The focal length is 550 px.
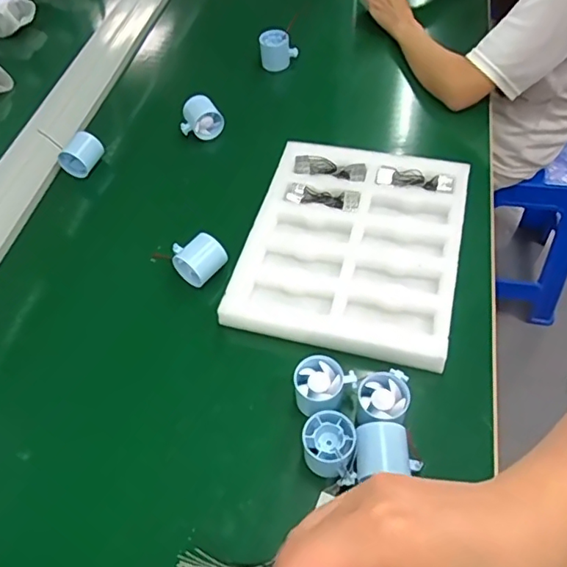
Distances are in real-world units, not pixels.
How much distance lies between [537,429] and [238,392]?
133.1 cm

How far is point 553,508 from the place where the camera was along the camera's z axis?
0.222 metres

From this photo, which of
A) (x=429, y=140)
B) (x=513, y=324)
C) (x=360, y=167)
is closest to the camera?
(x=360, y=167)

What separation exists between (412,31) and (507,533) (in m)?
0.996

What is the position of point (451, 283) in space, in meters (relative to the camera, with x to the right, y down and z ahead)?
(0.211, 0.000, 0.688)

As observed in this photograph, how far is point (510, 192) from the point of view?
4.066ft

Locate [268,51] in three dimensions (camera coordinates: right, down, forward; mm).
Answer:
(-29, -447, 1050)

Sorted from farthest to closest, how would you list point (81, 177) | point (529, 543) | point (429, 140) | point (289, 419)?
point (429, 140), point (81, 177), point (289, 419), point (529, 543)

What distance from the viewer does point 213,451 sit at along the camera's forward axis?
0.621 metres

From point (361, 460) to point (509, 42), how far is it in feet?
2.387

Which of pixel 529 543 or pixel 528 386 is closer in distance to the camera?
pixel 529 543

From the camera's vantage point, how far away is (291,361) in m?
0.674

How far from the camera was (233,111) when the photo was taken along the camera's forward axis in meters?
1.016

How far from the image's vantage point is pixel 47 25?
148.2cm

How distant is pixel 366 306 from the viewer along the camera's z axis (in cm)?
70.2

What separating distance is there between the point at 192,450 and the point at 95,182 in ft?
1.750

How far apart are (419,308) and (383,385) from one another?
13.1cm

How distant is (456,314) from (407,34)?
2.010 feet

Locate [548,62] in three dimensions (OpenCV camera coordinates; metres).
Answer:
(0.456, -0.380, 0.940)

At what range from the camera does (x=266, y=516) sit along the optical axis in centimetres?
56.4

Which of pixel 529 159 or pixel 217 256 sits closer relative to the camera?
pixel 217 256

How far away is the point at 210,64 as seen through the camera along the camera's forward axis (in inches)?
38.14

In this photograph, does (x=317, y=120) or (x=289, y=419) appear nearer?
(x=289, y=419)
